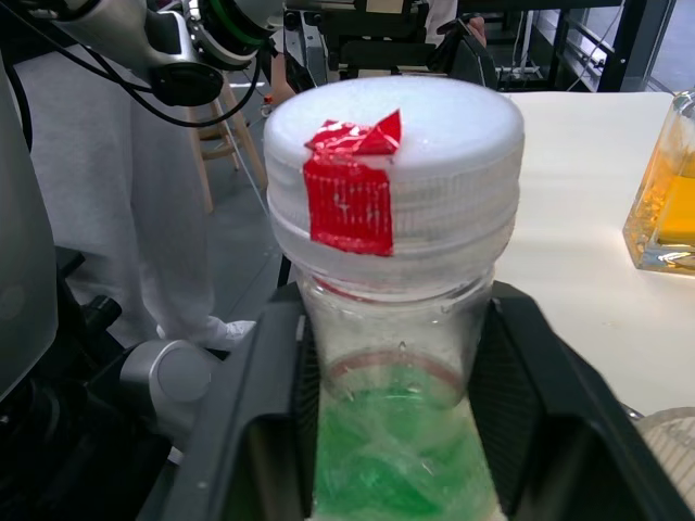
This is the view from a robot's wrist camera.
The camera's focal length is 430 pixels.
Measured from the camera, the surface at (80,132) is 25.3 in away.
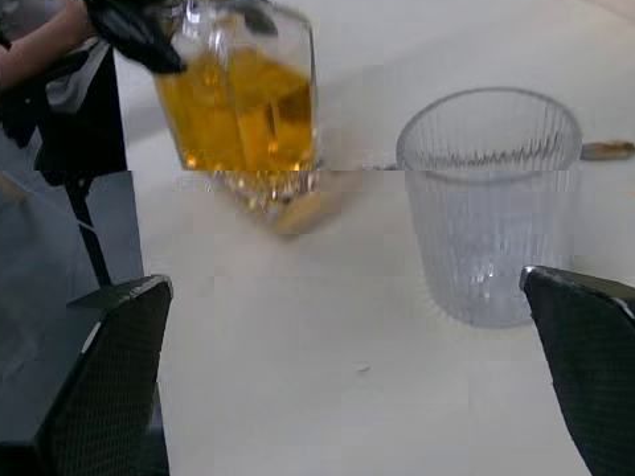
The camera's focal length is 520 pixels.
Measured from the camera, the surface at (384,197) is 12.8 in away.
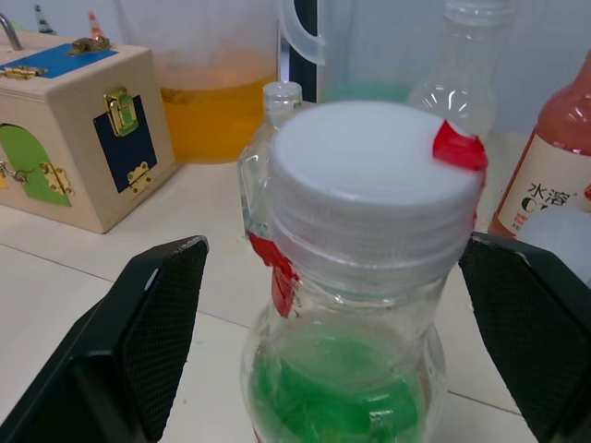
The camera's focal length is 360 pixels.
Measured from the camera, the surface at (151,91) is 13.6 in away.
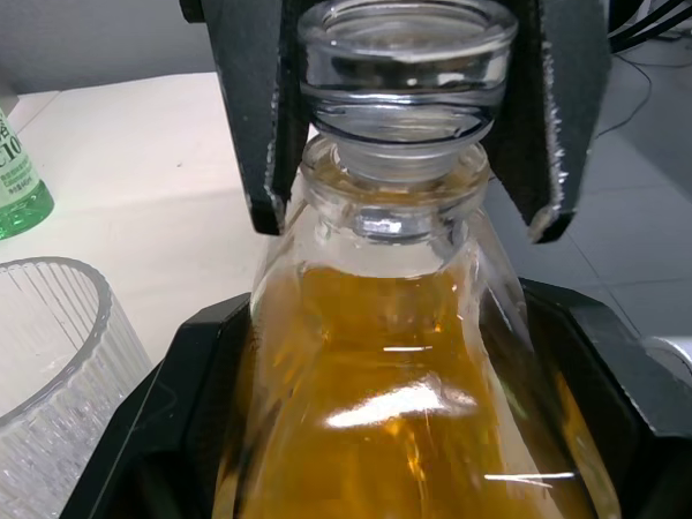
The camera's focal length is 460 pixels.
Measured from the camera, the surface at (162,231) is 12.3 in away.
